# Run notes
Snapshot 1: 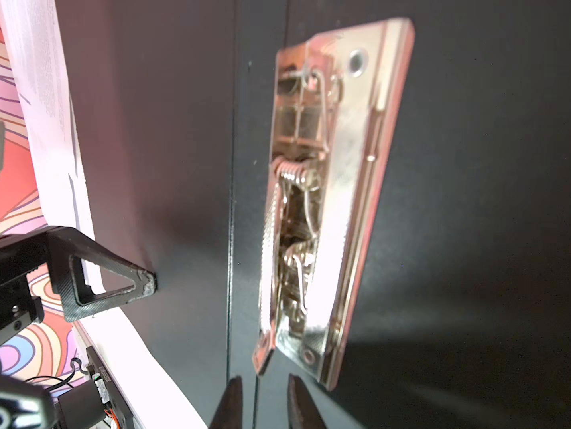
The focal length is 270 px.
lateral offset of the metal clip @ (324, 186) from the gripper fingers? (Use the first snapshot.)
1.9 centimeters right
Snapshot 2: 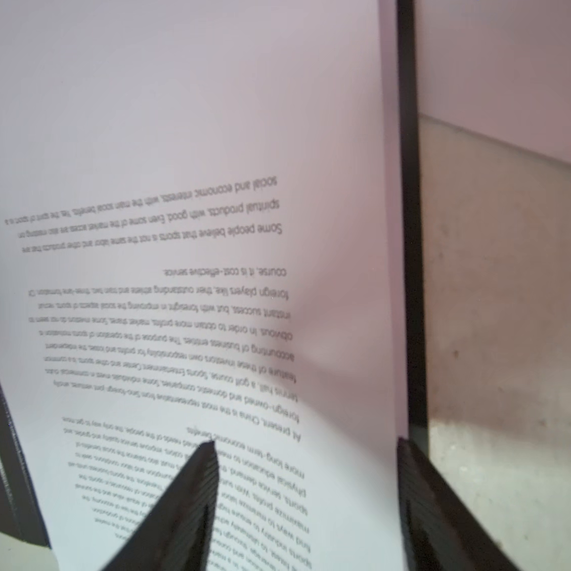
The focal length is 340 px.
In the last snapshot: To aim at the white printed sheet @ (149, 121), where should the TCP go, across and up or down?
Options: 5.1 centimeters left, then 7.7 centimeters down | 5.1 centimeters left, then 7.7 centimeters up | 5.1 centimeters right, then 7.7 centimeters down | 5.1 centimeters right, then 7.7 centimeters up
5.1 centimeters left, then 7.7 centimeters up
